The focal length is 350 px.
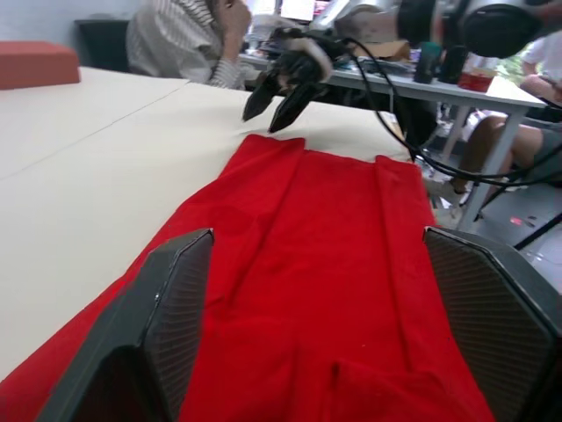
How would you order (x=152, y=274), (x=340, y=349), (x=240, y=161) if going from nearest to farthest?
(x=152, y=274), (x=340, y=349), (x=240, y=161)

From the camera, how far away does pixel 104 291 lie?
21.0 centimetres

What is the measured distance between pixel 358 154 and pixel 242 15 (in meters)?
0.645

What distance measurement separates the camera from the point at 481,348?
0.238 feet

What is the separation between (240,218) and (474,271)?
0.725ft

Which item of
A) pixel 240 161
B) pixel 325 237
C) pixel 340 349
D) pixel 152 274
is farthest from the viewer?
pixel 240 161

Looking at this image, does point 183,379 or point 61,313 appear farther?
point 61,313

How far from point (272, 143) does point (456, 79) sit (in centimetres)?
80.8

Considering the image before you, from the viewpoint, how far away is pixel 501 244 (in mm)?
77

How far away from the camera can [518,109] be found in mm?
949

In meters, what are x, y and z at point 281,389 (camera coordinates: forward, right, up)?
(0.160, 0.000, -0.083)

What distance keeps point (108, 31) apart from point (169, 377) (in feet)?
3.339

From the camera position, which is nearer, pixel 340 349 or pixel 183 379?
pixel 183 379

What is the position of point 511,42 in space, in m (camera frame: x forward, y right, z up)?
(0.358, 0.241, 0.175)

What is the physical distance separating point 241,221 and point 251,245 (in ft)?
0.108

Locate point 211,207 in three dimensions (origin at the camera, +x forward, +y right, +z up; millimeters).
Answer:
(295, -59, 2)

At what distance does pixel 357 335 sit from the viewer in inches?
7.65

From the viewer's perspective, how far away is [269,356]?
0.173 m

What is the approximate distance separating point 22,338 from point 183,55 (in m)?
0.900

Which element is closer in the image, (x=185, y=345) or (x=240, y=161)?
(x=185, y=345)

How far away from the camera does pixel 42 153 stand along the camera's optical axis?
1.221ft

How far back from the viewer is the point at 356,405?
15.8 cm

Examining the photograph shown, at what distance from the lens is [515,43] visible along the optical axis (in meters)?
0.356
